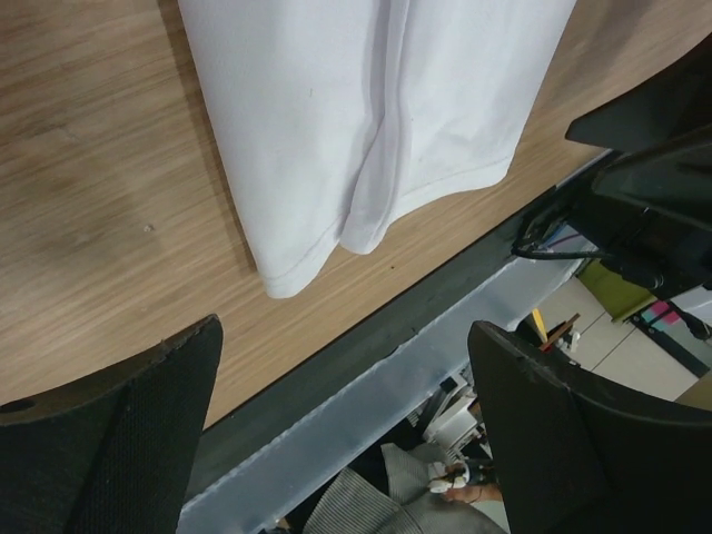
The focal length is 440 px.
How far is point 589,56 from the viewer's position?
0.278 meters

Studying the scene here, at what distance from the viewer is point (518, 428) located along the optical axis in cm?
10.4

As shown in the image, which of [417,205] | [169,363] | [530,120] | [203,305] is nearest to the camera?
[169,363]

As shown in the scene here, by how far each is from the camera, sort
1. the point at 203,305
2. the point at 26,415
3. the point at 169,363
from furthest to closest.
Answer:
1. the point at 203,305
2. the point at 169,363
3. the point at 26,415

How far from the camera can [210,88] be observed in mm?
125

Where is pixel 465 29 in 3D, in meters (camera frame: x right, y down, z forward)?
(0.044, -0.096, 0.174)

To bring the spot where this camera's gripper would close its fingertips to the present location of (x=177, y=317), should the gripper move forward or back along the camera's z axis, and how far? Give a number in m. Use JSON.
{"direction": "forward", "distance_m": 0.046}

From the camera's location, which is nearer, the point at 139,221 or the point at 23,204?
the point at 23,204

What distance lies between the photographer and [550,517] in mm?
89

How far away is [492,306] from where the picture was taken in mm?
622

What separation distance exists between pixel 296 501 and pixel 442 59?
75.9cm

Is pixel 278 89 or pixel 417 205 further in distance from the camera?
pixel 417 205

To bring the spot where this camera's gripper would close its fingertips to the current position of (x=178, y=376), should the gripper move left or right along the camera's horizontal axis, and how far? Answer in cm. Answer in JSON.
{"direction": "left", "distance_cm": 4.1}

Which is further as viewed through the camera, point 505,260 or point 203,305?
point 505,260

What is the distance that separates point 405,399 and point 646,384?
15.537 feet

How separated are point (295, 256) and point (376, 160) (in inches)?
2.15

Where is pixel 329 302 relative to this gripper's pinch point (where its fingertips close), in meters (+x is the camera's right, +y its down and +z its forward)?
(-0.015, 0.003, 0.138)

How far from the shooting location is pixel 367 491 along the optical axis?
1031mm

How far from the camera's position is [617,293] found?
3.443 ft

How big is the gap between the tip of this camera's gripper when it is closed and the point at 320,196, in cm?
6.4

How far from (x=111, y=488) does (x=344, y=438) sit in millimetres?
579

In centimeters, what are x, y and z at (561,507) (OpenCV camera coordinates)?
(4.0, 4.6, 8.4)

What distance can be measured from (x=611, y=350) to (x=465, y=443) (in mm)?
4268

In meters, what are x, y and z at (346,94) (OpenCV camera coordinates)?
(-0.004, -0.065, 0.161)

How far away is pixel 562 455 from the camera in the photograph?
0.273 feet

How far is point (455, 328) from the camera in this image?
57.2 centimetres

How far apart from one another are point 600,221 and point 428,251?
8.90 inches
